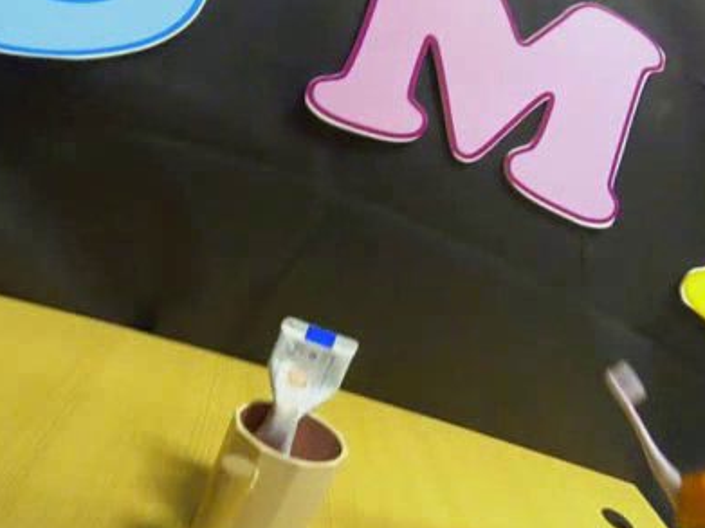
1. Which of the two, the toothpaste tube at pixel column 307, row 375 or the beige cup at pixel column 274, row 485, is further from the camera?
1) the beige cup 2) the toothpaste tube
2) the toothpaste tube
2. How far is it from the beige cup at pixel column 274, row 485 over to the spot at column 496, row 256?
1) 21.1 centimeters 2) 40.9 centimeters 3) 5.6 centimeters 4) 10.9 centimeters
2) 40.9 centimeters
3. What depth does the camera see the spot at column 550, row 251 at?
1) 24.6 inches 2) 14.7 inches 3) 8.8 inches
1) 24.6 inches
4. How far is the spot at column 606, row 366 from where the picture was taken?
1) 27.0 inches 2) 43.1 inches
1) 27.0 inches
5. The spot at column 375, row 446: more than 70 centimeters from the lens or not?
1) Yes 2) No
2) No
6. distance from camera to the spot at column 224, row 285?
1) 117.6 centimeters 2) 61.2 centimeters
2) 61.2 centimeters
